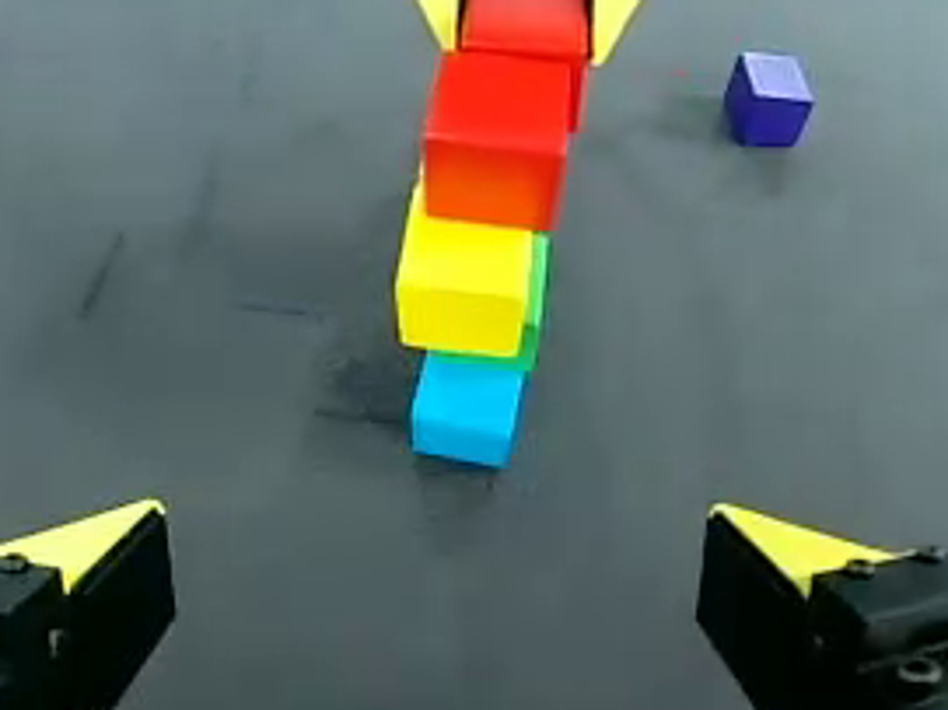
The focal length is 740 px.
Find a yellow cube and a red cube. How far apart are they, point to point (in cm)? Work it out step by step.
Yellow cube: at (463, 274), depth ≈ 17.0 cm
Red cube: at (519, 19), depth ≈ 17.9 cm
Difference in the image plane ≈ 6.5 cm
Depth difference = 17.9 - 17.0 = 0.9 cm
Distance = √(difference in the image plane² + depth difference²) = √(6.5² + 0.9²) = 6.6 cm
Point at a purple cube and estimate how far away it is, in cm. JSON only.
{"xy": [767, 92], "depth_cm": 29.0}
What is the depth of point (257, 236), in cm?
28.6
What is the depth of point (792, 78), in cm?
29.6
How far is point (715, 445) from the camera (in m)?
0.234
